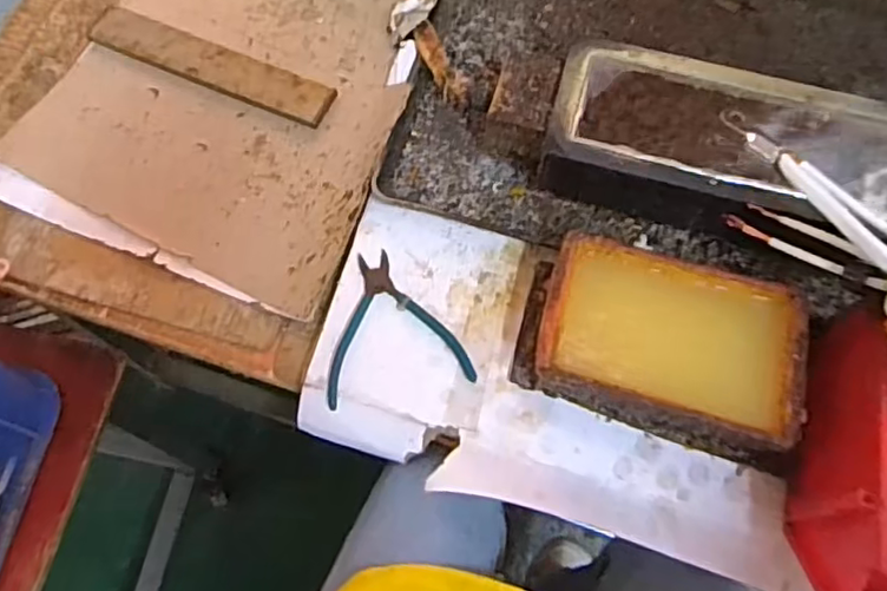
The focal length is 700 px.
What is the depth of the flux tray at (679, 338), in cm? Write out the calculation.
Opposite edges: (525, 303), (806, 391)
True size ≈ 24.5 cm
Size in the image = √((806 - 525)² + (391 - 303)²) = 294 px
Depth = focal length · true size / size in the image = 700 · 24.5 / 294 = 58.3 cm
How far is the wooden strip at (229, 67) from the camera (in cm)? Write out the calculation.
Opposite edges: (97, 22), (327, 110)
True size ≈ 27.3 cm
Size in the image = √((327 - 97)² + (110 - 22)²) = 246 px
Depth = focal length · true size / size in the image = 700 · 27.3 / 246 = 77.7 cm
